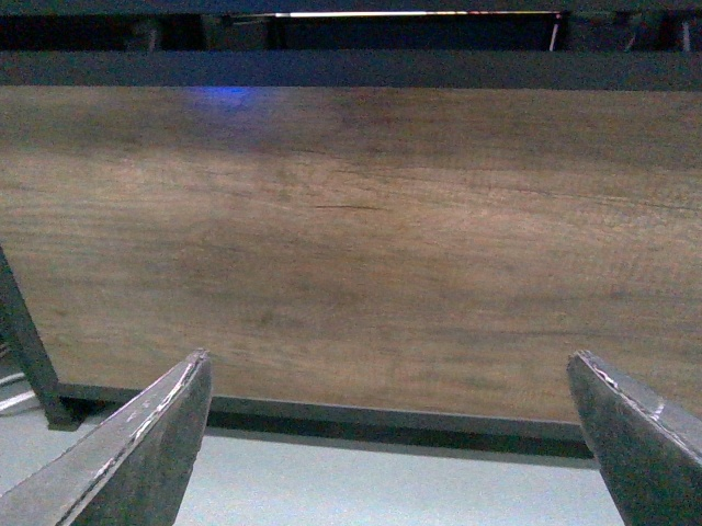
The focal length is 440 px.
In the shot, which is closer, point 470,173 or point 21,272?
point 470,173

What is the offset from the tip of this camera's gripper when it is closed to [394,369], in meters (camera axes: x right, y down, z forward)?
(0.050, 0.113, 0.482)

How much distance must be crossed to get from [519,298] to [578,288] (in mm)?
63

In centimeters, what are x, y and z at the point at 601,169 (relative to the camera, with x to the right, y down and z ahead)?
(23.8, -9.5, 41.2)

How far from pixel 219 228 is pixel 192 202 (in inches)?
1.60

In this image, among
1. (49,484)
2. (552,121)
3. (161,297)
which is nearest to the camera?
(49,484)

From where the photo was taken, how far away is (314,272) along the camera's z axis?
0.51 meters

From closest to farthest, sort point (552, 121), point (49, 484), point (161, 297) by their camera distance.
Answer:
point (49, 484) → point (552, 121) → point (161, 297)

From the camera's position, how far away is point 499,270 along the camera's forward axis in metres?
0.48

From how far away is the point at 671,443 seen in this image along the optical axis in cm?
7.1

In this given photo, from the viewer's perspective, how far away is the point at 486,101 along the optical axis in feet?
1.29

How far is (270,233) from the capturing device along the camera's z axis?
487mm

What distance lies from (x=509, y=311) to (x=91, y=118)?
0.50 metres

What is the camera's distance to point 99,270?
53.8 centimetres

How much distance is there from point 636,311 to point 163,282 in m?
0.55

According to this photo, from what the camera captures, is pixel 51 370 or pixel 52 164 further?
pixel 51 370

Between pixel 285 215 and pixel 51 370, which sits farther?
pixel 51 370

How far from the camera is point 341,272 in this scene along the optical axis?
1.648 ft

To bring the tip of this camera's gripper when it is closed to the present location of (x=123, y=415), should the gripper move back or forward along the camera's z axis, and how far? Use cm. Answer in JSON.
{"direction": "back", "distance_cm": 2.5}

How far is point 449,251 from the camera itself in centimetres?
47.2

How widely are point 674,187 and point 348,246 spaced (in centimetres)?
32.4

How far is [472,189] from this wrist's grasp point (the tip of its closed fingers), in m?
0.37

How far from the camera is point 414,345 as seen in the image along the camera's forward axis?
54.8 centimetres

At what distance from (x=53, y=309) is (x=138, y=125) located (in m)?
0.30

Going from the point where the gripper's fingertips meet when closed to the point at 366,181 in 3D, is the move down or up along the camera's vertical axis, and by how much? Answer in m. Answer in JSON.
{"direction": "up", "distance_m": 0.111}

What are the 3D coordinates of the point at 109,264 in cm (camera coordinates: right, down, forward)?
(-29.6, -0.5, 53.1)

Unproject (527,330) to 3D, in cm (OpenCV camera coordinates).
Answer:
(20.8, 7.3, 51.4)
